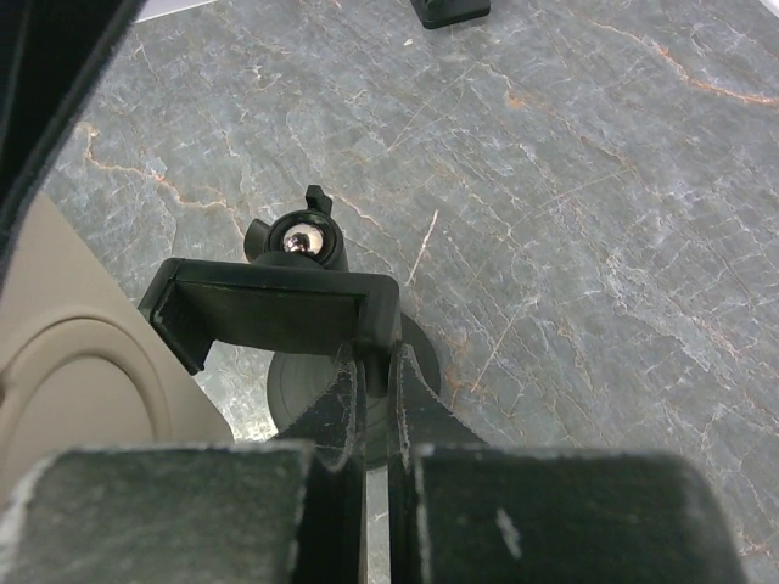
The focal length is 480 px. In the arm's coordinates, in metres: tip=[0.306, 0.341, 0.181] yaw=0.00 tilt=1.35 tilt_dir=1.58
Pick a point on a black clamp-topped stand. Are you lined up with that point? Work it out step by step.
Black clamp-topped stand: pixel (296, 303)
Spot straight below the gripper: (381, 359)
Offset right in the picture: about -0.024 m
Offset up in the picture: about 0.012 m
Picture right, in the arm's axes = (cos(yaw), sin(yaw)) = (cos(0.00), sin(0.00)) = (1.000, 0.000)
Picture up, in the arm's axes = (-sin(yaw), cos(yaw)) = (0.000, 1.000)
Move = offset right * picture right + offset up * picture up = -0.024 * (1.000, 0.000) + 0.012 * (0.000, 1.000) = (-0.024, 0.012) m
Goal = tip + move = (0.306, 0.341) + (-0.024, 0.012) = (0.282, 0.353) m
Length of the move = sqrt((-0.024)^2 + 0.012^2) = 0.027 m
Lined up (within 0.02 m)? 0.027 >= 0.02, so no
